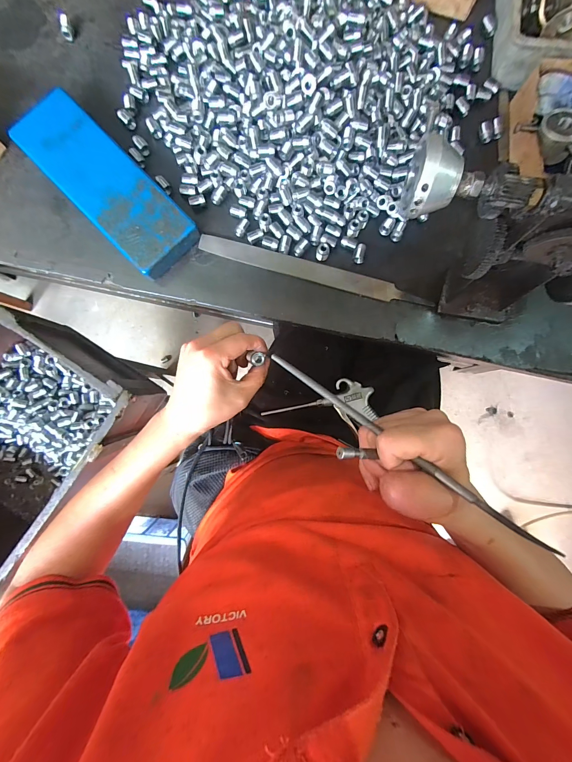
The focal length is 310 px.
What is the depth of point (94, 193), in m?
0.363
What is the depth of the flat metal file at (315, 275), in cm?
38.8
